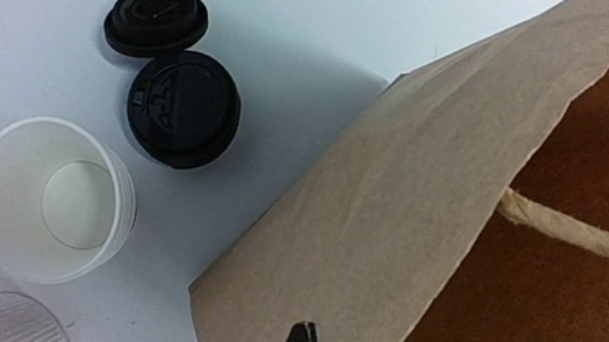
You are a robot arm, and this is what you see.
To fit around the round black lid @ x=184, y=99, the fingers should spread 8.7 centimetres.
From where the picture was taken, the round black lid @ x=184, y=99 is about 34.4 centimetres away.
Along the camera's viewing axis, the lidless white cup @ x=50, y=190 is 28.5 centimetres out.
